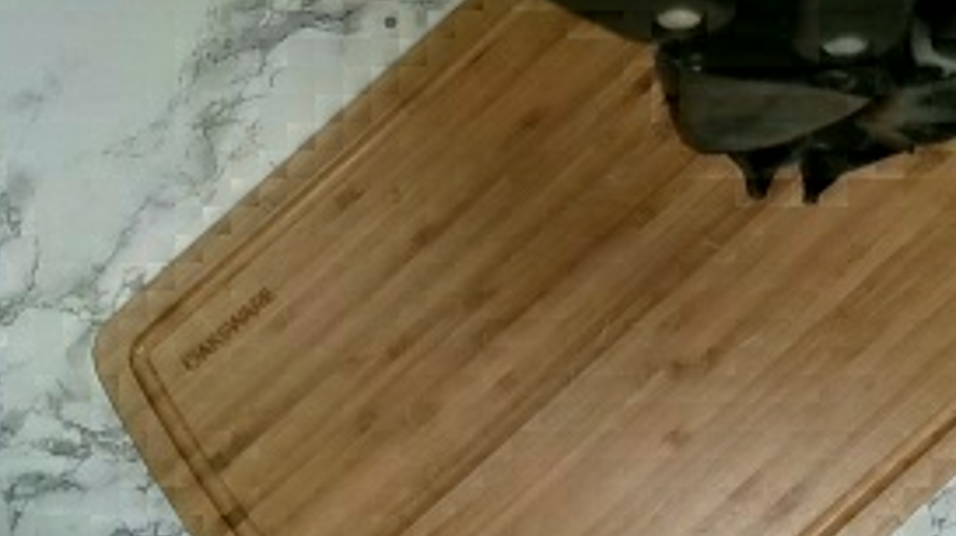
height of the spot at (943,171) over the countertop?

15 millimetres

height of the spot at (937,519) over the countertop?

0 millimetres

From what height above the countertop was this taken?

470 millimetres

